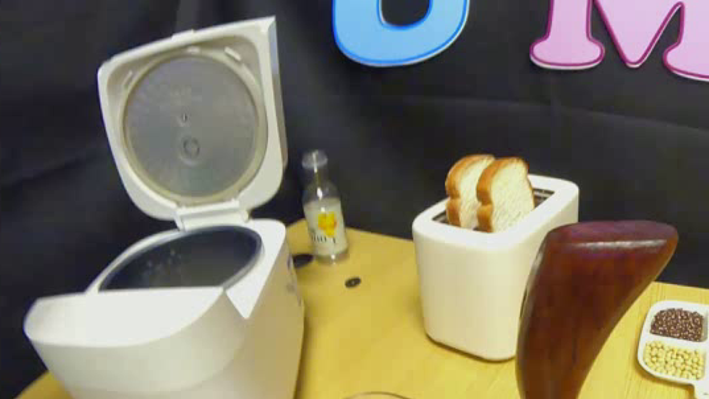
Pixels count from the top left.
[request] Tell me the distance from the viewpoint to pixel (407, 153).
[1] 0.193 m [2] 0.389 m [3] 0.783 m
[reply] 3
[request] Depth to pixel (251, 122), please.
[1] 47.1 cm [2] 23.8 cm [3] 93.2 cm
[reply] 1
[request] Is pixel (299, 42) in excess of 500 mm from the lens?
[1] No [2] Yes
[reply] 2
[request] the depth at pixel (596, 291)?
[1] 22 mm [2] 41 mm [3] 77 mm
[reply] 3
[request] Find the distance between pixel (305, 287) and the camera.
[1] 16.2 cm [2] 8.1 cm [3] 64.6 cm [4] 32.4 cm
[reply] 3
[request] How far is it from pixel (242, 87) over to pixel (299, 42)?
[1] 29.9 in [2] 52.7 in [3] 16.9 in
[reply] 3
